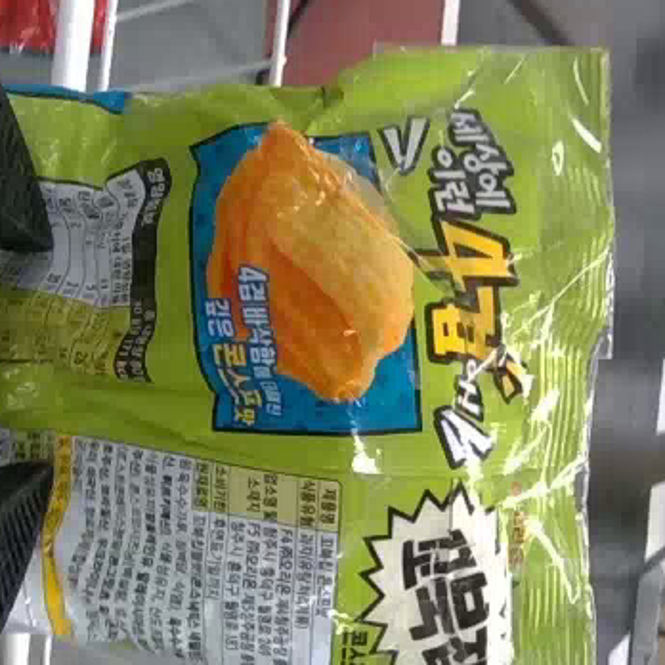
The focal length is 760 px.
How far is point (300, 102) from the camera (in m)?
0.18
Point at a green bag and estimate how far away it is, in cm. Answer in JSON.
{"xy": [297, 350], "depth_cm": 16.2}
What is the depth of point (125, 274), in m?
0.17
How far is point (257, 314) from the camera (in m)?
0.16
